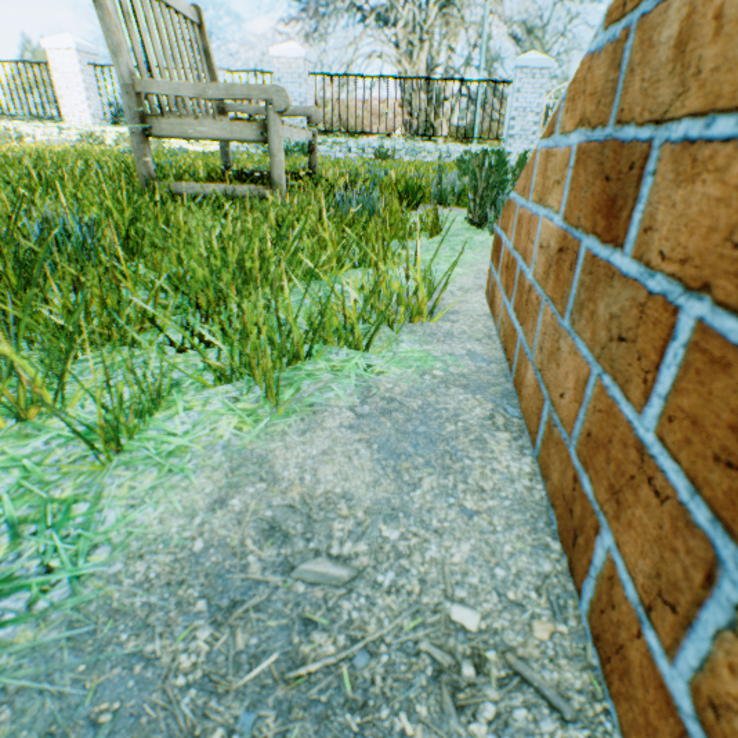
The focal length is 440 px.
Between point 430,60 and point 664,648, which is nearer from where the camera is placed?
point 664,648

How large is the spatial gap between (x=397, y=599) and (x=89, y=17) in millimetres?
66216

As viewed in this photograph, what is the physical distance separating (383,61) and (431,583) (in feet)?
221

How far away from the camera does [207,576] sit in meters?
0.53

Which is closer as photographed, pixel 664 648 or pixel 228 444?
pixel 664 648

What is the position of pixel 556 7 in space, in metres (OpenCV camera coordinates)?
(22.14, -42.58, 50.48)

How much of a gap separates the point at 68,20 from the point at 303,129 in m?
62.6

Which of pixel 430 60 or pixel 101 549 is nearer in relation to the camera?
pixel 101 549

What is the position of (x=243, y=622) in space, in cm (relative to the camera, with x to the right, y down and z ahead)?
(-13, 27, 48)

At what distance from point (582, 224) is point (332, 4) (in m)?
66.7

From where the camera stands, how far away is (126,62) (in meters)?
2.51

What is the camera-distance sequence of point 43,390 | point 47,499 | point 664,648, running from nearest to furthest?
point 664,648 < point 47,499 < point 43,390

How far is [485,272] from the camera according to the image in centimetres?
185

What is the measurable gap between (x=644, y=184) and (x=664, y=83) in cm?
8

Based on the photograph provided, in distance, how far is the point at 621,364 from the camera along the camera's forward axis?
422 millimetres

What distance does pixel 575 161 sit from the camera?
24.3 inches

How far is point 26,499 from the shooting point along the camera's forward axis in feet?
2.12

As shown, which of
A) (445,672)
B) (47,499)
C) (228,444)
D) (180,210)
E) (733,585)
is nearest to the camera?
(733,585)

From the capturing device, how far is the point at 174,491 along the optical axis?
2.17 feet

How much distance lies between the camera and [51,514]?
2.04ft

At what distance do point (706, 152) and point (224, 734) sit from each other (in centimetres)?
61

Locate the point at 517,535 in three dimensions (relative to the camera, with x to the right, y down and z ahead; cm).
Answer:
(20, 22, 59)

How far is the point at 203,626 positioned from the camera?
48 centimetres
